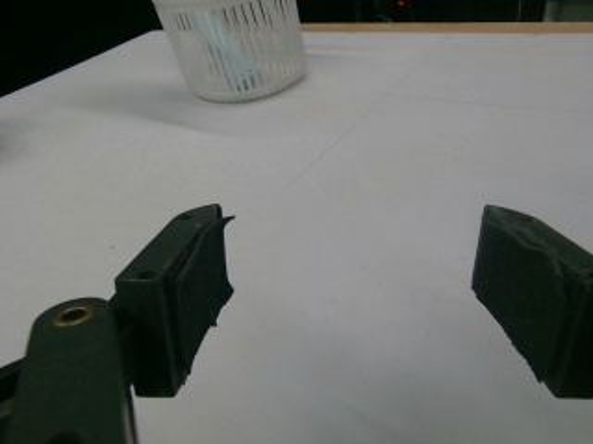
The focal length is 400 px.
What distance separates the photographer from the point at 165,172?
0.30 metres

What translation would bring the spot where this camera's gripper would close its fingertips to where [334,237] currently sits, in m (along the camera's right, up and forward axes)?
(0.005, -0.002, 0.097)

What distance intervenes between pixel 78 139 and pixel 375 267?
0.32 meters

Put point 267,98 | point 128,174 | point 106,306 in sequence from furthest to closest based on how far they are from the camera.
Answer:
1. point 267,98
2. point 128,174
3. point 106,306

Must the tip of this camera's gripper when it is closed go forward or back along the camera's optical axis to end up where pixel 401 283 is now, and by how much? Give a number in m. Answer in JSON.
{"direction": "forward", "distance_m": 0.066}

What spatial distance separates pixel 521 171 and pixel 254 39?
0.768 ft

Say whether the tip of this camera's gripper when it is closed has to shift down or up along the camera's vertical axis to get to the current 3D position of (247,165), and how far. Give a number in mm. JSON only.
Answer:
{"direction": "up", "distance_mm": 45}

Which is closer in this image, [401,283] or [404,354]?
[404,354]

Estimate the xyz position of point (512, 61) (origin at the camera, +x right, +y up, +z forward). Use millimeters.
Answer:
(178, 132, 320)

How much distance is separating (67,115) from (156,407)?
383 mm

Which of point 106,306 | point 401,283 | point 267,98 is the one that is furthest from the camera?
point 267,98

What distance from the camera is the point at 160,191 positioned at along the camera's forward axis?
279 millimetres

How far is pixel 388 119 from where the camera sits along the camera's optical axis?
28.9 cm

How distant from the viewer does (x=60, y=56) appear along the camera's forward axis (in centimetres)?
75.7

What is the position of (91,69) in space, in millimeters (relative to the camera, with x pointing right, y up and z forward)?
(-280, 210, 566)

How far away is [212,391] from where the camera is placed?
15.9cm

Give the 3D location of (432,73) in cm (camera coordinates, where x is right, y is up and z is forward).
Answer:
(11.5, 12.6, 33.3)

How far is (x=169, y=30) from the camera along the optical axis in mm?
357

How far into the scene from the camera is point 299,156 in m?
0.28

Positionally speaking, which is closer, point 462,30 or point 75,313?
point 75,313

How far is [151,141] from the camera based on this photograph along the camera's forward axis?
1.133ft

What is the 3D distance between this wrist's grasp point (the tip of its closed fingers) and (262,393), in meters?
0.08

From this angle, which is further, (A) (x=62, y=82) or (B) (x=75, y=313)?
(A) (x=62, y=82)

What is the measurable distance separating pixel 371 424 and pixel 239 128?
25.1 cm

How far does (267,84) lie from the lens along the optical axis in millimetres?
358

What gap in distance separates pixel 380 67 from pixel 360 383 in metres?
0.30
